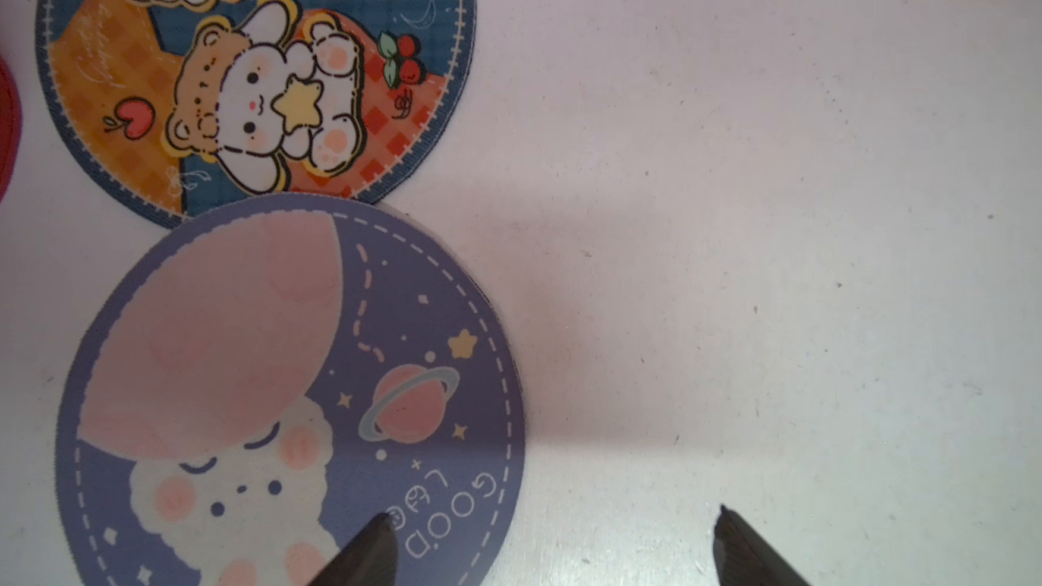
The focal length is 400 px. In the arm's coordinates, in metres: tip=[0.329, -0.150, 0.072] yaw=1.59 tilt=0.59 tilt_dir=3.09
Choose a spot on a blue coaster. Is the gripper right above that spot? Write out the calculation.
Blue coaster: at (293, 390)
Spot straight below the gripper: (541, 467)
Gap right in the image: about -0.098 m
Gap up in the image: about 0.028 m
Image right, in the arm's axes = (cos(yaw), sin(yaw)) = (cos(1.59), sin(1.59)) = (-0.019, 1.000)
Image up, in the arm's axes = (-sin(yaw), cos(yaw)) = (-1.000, -0.019)
Move = gap right * image right + gap up * image up = -0.098 * (-0.019, 1.000) + 0.028 * (-1.000, -0.019) = (-0.026, -0.099) m
Target = tip + move = (0.329, -0.150) + (-0.026, -0.099) = (0.303, -0.249) m
Distance to move = sqrt((-0.026)^2 + (-0.099)^2) = 0.102 m
Lined up (within 0.02 m)? 0.102 >= 0.02, so no
